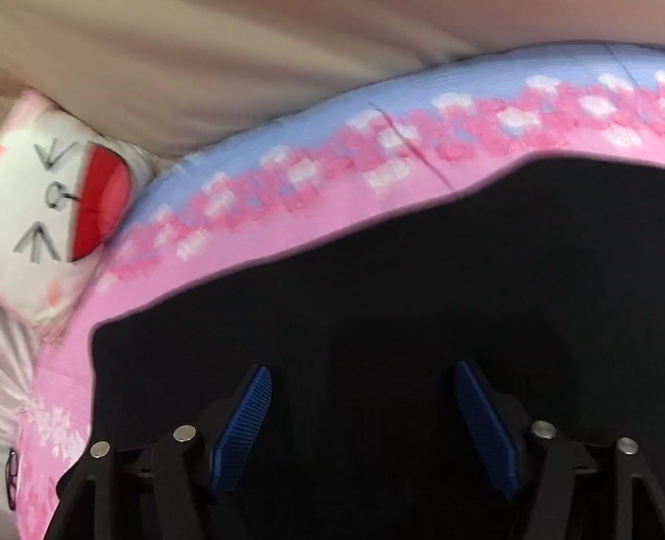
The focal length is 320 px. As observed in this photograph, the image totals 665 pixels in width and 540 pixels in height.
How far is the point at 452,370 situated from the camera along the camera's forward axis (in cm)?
11.1

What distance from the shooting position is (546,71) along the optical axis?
0.237 m

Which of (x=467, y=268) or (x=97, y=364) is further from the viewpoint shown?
(x=97, y=364)

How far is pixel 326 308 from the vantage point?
14.8 centimetres

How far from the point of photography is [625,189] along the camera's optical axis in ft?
0.350

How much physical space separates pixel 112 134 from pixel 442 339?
1.889 ft

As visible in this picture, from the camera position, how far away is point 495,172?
0.184 metres

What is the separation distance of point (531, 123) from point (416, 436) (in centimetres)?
24.4

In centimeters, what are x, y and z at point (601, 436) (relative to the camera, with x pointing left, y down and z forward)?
(-9.4, 5.8, 7.0)

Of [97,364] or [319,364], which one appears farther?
[97,364]

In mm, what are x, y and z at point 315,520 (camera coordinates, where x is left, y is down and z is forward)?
(9, 98, 97)

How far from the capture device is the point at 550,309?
105 mm

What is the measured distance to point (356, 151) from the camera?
0.881 feet

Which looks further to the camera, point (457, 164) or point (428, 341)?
point (457, 164)

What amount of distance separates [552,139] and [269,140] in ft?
1.031

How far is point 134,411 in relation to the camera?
165 millimetres

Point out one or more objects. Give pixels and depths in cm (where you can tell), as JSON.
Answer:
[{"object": "black pants", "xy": [411, 277], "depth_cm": 13.7}, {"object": "white cat-face pillow", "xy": [42, 214]}, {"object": "pink flowered bedcover", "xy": [308, 189], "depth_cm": 25.9}]
